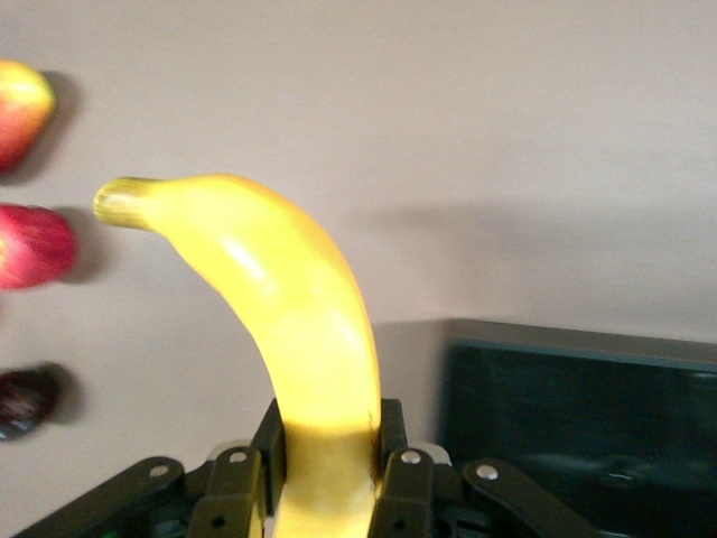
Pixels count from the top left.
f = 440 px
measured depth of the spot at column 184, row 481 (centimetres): 11
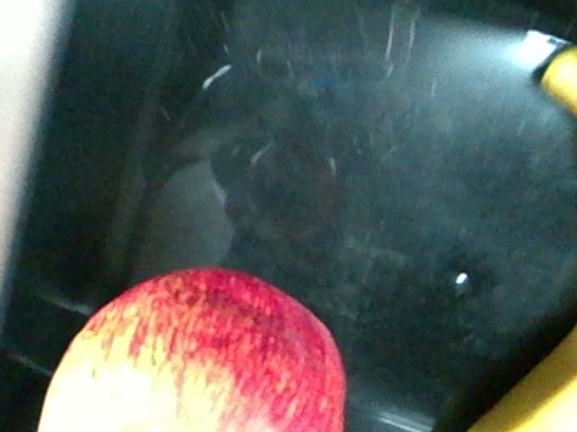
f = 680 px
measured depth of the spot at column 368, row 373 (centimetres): 31
